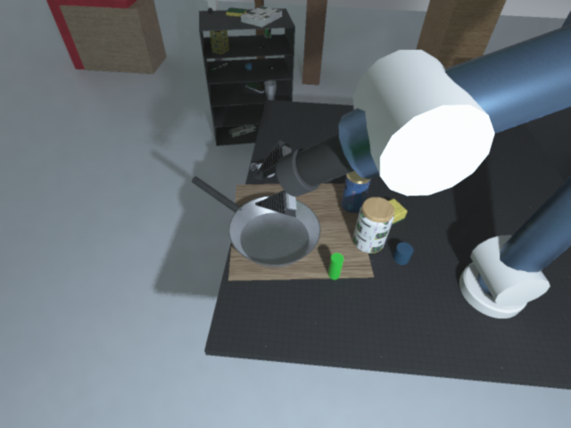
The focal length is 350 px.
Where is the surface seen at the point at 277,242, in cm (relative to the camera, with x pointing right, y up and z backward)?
(-2.3, -7.5, -93.4)

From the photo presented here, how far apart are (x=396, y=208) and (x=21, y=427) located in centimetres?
151.6

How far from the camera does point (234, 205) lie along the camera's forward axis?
0.963 m

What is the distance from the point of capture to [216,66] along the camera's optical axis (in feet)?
7.471

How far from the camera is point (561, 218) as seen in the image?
2.055ft

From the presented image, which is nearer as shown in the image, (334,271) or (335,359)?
(335,359)

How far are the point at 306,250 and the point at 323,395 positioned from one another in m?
0.760

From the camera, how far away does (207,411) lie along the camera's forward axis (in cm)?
131.1

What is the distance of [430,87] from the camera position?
0.320 meters

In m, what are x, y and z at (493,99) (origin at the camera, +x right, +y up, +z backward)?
(0.202, 0.111, -0.339)

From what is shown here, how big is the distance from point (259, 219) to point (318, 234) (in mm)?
182

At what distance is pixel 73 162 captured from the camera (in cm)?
229.2

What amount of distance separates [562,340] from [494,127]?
67.9 cm

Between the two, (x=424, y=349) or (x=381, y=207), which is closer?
(x=424, y=349)

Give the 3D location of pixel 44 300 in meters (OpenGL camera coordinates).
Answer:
(-1.111, -0.396, -1.612)

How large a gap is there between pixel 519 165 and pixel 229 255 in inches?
40.21

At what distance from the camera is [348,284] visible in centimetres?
85.5

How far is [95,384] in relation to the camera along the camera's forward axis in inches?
53.83

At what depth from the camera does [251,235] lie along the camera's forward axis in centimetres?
94.7

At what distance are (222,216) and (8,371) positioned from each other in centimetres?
113.7
